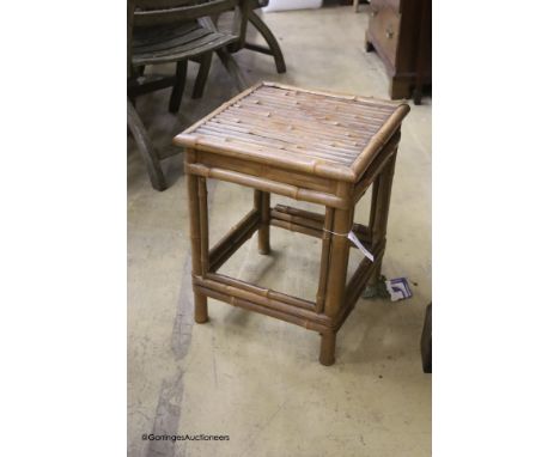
Hey, how wide's the bamboo side table? 0.40 metres
i wonder if the bamboo table leg at (335, 280) is wider than 0.075 metres No
how long is the thing, the bamboo stretcher rail at (268, 186) 0.31 metres
Quick one: is the table leg foot at (327, 348) under 0.04 metres wide? Yes
